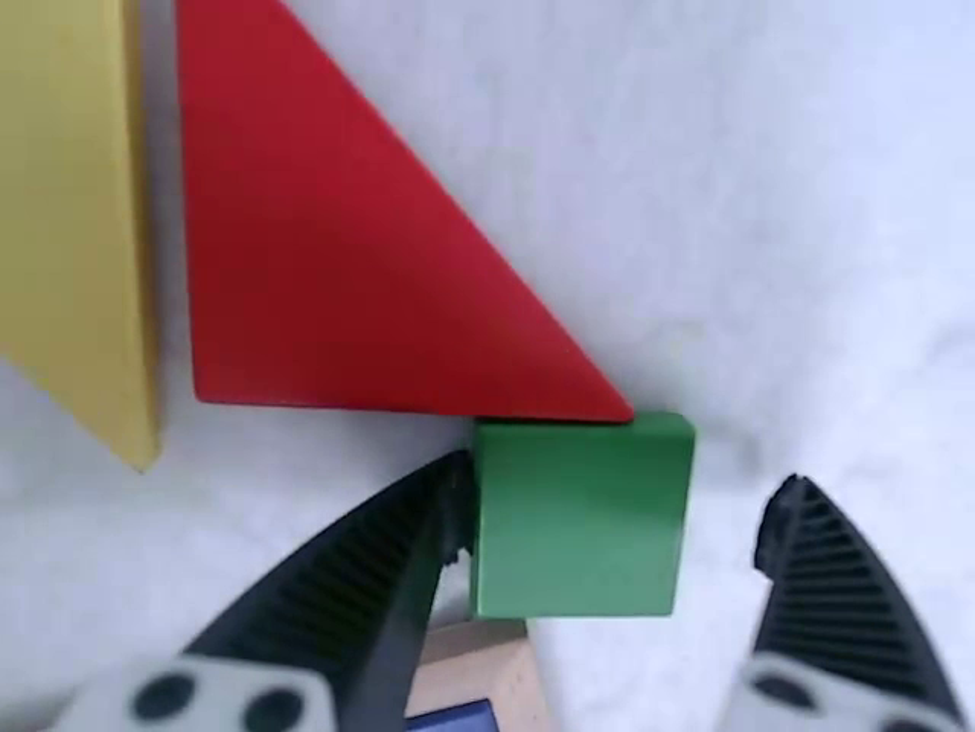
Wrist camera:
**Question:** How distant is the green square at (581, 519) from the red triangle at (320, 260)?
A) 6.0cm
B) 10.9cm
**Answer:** A) 6.0cm

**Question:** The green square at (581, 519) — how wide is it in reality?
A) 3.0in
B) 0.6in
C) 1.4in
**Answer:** C) 1.4in

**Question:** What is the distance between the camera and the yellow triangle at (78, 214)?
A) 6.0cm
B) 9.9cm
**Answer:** B) 9.9cm

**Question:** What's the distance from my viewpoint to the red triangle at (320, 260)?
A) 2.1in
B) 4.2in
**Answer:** B) 4.2in

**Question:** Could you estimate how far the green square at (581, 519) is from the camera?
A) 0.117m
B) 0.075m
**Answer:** A) 0.117m

